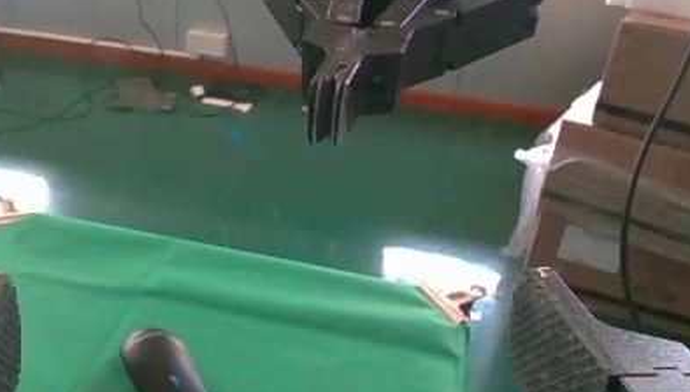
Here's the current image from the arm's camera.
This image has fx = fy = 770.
Check whether the camera can see a mouse. Yes
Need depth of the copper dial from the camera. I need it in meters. I don't see a copper dial.
I need to know which of the spot at (137, 132) and the spot at (65, 296) is farther from the camera. The spot at (137, 132)
